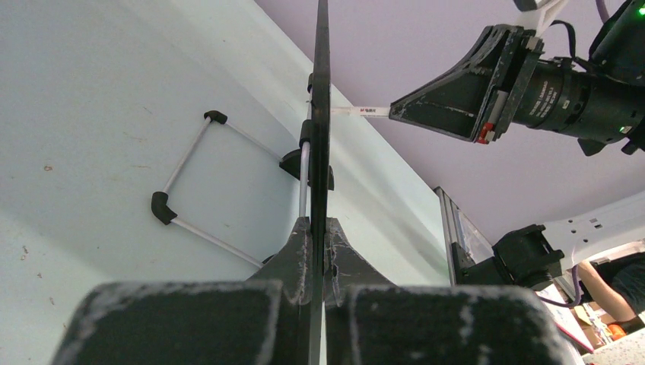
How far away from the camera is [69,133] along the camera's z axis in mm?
231

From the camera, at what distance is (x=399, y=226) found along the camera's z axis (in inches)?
21.06

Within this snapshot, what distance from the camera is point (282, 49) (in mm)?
630

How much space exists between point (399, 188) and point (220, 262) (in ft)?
1.46

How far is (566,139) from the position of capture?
2.320ft

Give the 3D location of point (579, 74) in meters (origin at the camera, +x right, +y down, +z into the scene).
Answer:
(0.219, -0.094, 0.278)

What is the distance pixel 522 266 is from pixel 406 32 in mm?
491

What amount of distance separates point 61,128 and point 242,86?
243 mm

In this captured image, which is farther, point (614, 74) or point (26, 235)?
point (614, 74)

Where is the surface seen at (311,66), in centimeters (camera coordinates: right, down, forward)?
(-2.9, -24.7, 69.4)

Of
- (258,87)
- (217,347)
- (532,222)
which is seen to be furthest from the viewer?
(532,222)

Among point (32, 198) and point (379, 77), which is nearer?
point (32, 198)

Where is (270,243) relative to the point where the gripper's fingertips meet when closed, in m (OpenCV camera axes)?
(-0.050, 0.038, 0.158)

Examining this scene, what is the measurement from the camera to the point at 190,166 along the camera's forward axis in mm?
293

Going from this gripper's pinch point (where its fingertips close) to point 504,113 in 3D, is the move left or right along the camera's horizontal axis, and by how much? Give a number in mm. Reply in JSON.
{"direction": "right", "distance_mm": 158}

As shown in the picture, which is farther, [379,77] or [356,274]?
[379,77]

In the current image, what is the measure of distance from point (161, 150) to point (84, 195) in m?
0.08

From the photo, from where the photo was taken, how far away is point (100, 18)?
1.054 feet

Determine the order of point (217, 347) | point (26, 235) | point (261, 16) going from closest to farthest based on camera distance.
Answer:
point (217, 347), point (26, 235), point (261, 16)

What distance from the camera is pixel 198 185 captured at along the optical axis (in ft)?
0.94

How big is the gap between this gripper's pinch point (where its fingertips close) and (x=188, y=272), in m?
0.14

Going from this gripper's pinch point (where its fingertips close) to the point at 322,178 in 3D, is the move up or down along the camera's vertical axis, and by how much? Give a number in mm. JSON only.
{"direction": "up", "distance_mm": 21}

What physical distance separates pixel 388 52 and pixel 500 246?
44.4cm

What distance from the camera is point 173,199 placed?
0.855 ft

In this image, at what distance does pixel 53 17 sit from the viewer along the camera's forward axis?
28.1 centimetres

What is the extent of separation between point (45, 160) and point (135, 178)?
5.4cm

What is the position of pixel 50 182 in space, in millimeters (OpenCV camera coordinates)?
(-173, 0, 204)
